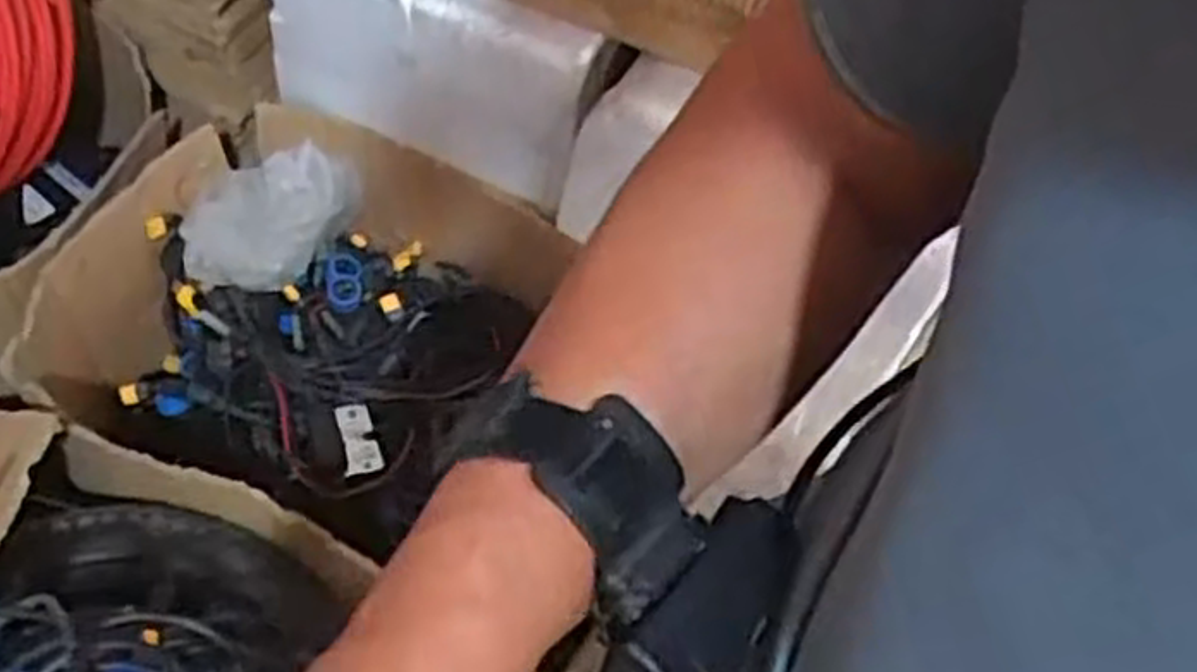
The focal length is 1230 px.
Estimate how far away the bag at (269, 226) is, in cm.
110.5
